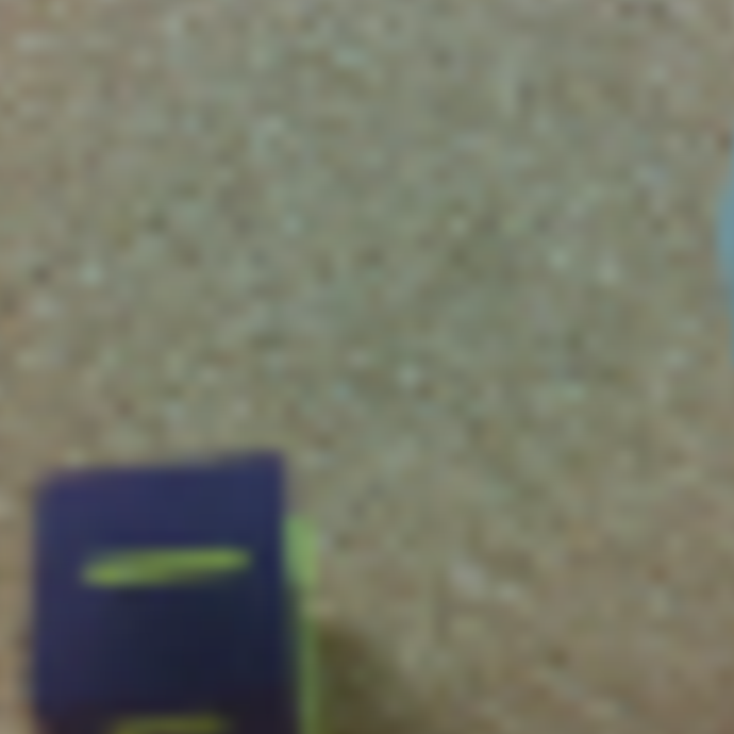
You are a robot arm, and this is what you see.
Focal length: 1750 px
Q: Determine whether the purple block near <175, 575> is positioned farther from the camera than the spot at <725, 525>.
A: No.
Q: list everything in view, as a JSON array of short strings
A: ["speckled tan-grey surface", "dark purple-blue object with yellow-green marks and a green side", "light blue sliver at right edge"]
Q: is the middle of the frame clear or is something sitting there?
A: Clear, just bare surface
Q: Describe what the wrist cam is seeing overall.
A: A blurry view of a speckled tan-grey surface, mostly empty. A dark purple-blue object with yellow-green markings and a green side sits at the lower left, cut off by the bottom of the frame. A sliver of something light blue shows at the right edge.
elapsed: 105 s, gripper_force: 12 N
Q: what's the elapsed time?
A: 105 s
